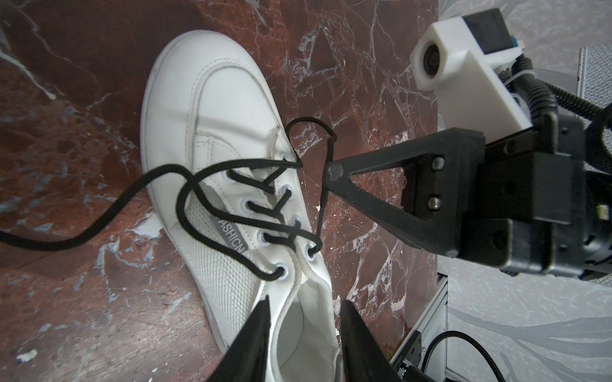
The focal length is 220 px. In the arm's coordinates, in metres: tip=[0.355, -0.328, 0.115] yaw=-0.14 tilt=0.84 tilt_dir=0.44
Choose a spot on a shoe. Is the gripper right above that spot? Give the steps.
Shoe: at (211, 120)
Going straight down, the gripper lands at: (257, 283)
Error right in the image ≈ -0.017 m
Error up in the image ≈ 0.085 m
Image right, in the arm's axes = (cos(yaw), sin(yaw)) = (cos(-0.14), sin(-0.14)) = (0.990, -0.140)
Image up, in the arm's axes = (-sin(yaw), cos(yaw)) = (0.140, 0.990)
Move = error right × image right + error up × image up = -0.017 × (0.990, -0.140) + 0.085 × (0.140, 0.990) = (-0.005, 0.087) m
New position = tip + move = (0.355, -0.328) + (-0.005, 0.087) = (0.350, -0.241) m
Length of the move = √((-0.005)² + 0.087²) = 0.087 m
Lined up (within 0.02 m)? 0.087 ≥ 0.02, so no
